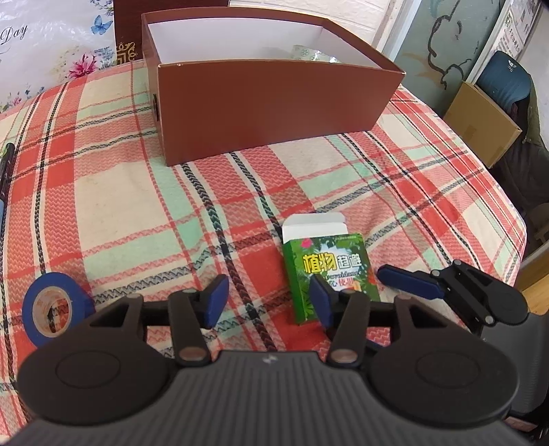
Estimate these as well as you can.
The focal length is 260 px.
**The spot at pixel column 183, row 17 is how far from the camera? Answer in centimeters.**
22.8

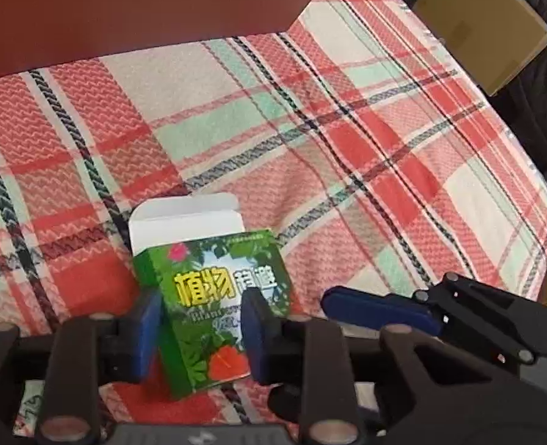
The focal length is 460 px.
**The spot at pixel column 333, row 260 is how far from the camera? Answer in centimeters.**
23.0

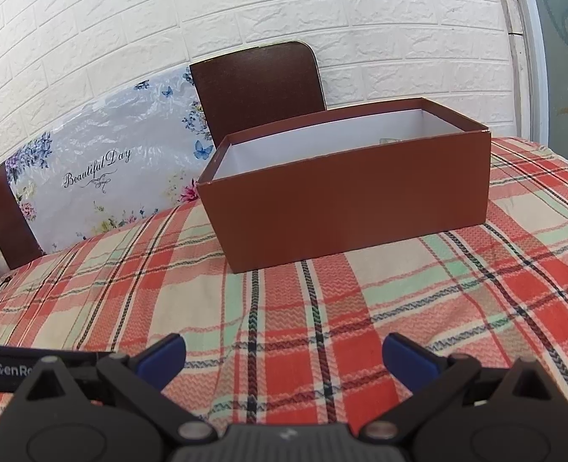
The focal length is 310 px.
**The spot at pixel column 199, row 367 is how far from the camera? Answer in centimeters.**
20.4

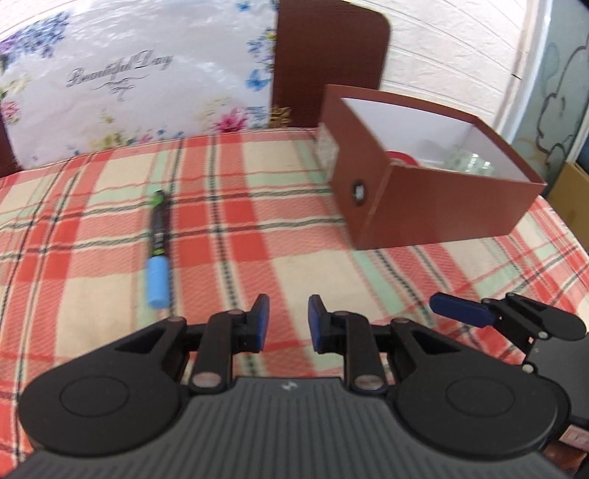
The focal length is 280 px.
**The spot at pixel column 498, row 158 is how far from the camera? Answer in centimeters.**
30.4

